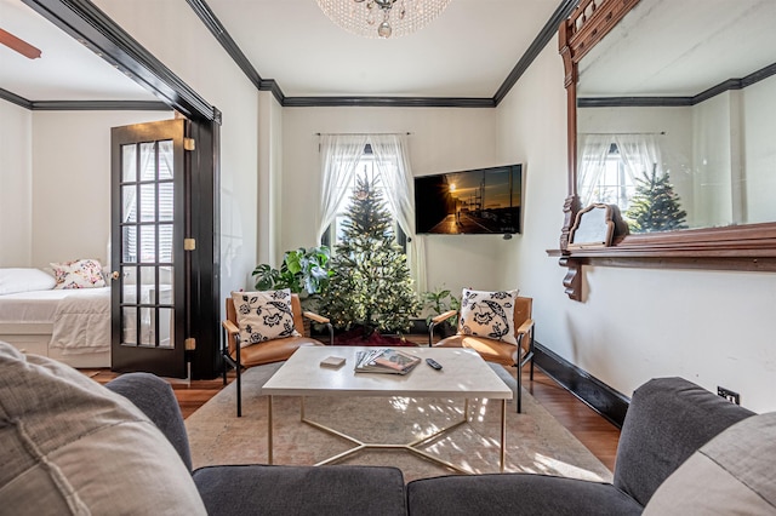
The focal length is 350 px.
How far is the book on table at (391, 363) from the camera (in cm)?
209.0
